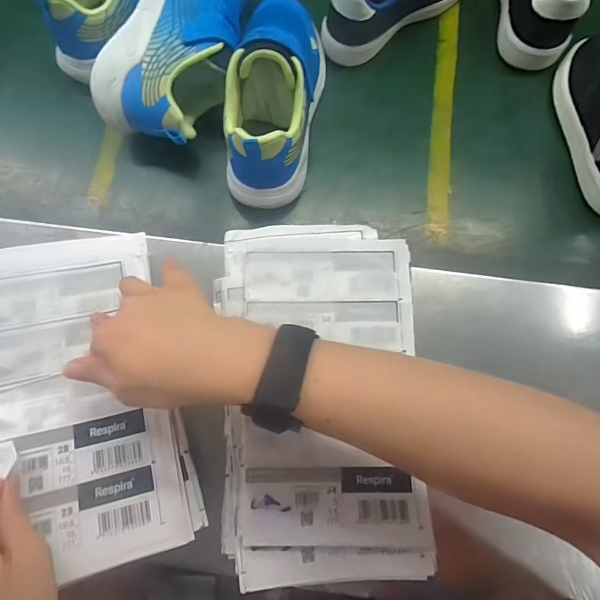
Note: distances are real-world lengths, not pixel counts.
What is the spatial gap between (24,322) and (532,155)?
486 mm

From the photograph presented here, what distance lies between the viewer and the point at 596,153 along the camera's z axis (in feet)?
1.32

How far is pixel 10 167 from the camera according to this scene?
41.6 cm

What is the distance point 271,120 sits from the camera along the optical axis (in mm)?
399

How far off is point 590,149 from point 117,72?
0.45 m

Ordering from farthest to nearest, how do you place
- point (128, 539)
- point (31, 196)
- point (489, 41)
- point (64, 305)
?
point (489, 41)
point (31, 196)
point (64, 305)
point (128, 539)

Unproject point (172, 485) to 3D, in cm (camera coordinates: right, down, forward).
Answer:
(-9.8, 14.0, 31.7)

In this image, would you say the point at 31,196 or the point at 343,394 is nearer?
the point at 343,394

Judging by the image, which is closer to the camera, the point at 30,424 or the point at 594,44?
the point at 30,424

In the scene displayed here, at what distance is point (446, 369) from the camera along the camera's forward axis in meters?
0.23

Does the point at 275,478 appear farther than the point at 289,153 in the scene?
No

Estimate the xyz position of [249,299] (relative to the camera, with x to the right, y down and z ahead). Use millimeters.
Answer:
(-44, -1, 348)

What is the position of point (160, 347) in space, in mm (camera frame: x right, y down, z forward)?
(-86, 29, 249)

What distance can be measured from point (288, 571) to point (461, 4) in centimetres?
60.2

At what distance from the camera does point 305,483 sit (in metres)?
0.32

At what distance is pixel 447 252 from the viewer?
16.36 inches

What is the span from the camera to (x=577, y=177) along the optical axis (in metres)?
0.43

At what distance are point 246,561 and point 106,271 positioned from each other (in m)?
0.26

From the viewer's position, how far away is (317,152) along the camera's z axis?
0.43m

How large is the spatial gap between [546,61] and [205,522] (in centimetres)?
54.6

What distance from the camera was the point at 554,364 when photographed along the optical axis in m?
0.40

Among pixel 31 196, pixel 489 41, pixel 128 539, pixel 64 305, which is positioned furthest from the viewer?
pixel 489 41

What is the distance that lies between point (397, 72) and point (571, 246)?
256mm
